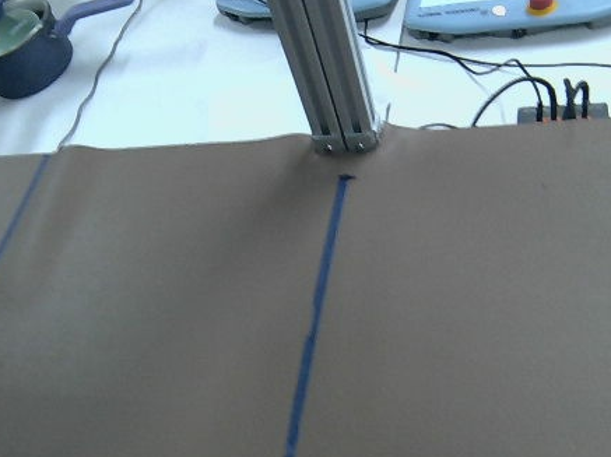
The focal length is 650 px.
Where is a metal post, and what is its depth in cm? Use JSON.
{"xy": [316, 51], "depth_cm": 56.2}
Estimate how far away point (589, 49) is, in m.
0.776
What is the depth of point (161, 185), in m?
0.725
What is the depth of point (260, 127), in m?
0.885
